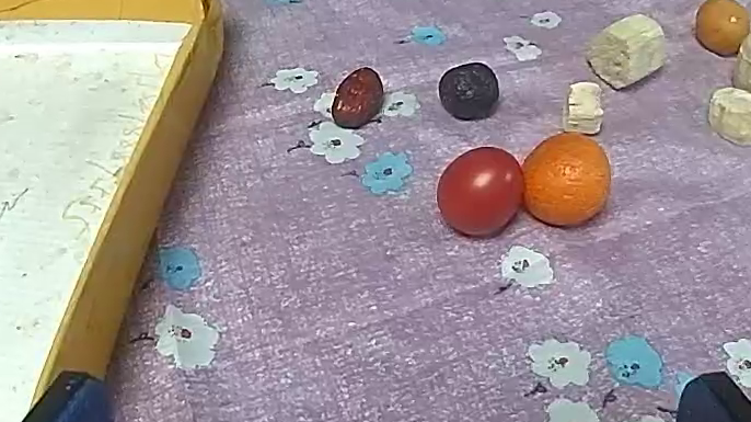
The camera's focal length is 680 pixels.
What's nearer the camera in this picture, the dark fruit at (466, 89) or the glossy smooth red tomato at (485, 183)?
It's the glossy smooth red tomato.

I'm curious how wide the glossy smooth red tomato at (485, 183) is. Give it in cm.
About 2.9 centimeters, judging by the image.

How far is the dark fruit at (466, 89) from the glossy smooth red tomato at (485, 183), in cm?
Around 6.4 centimeters, point to point.

